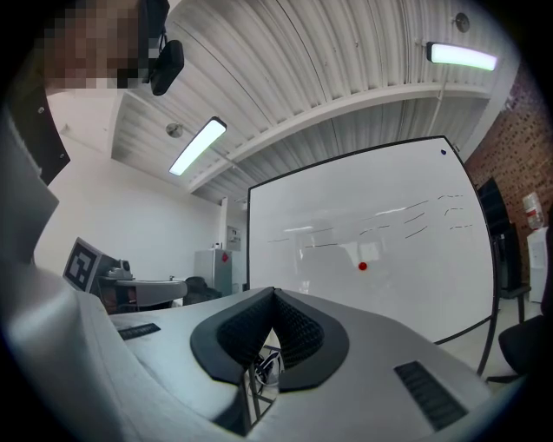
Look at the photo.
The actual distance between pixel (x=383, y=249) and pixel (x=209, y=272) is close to 111.9in.
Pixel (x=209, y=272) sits 95.9in from the camera.
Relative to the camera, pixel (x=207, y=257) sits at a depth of 99.9in.
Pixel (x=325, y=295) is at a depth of 20.7in.
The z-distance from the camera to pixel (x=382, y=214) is 19.6in.
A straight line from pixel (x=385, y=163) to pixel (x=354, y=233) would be 16.0in long.
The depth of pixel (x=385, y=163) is 21.0in.
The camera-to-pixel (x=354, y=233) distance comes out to 21.3in.
